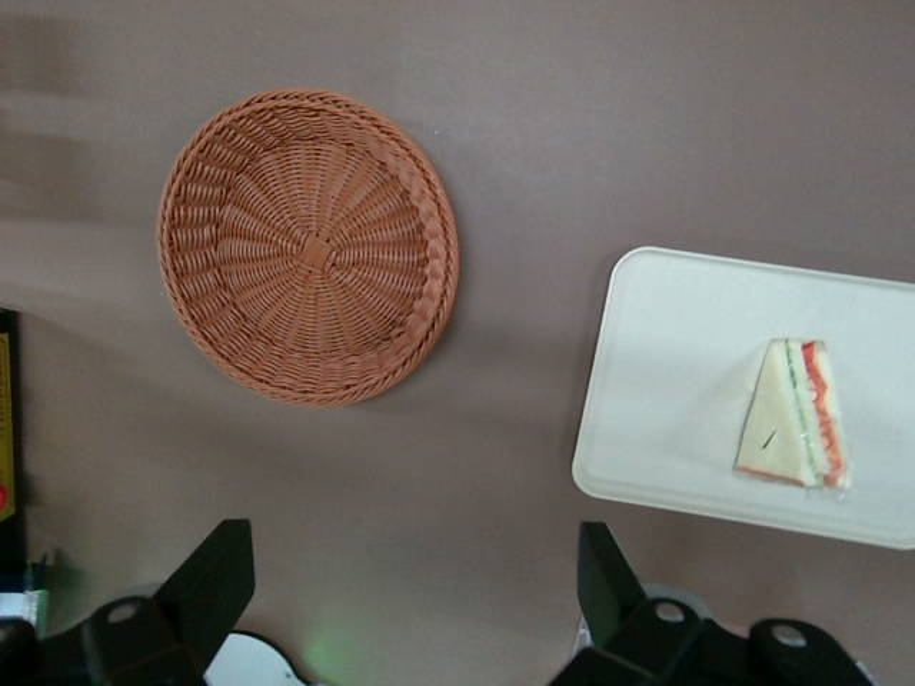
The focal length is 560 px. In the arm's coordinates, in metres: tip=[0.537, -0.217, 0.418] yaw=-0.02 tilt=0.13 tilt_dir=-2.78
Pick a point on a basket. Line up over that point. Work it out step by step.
Basket: pixel (309, 236)
Spot straight below the gripper: (494, 316)
Offset right in the picture: about -0.181 m
Offset up in the picture: about 0.081 m
Picture right, in the arm's axes = (cos(yaw), sin(yaw)) = (cos(-0.02), sin(-0.02)) = (1.000, -0.020)
Picture up, in the arm's axes = (-sin(yaw), cos(yaw)) = (0.020, 1.000)
Move = offset right * picture right + offset up * picture up = -0.181 * (1.000, -0.020) + 0.081 * (0.020, 1.000) = (-0.179, 0.085) m
Goal = tip + move = (0.537, -0.217) + (-0.179, 0.085) = (0.358, -0.132) m
Length of the move = sqrt((-0.179)^2 + 0.085^2) = 0.198 m
Lined up to begin with (within 0.02 m)? 0.198 >= 0.02, so no
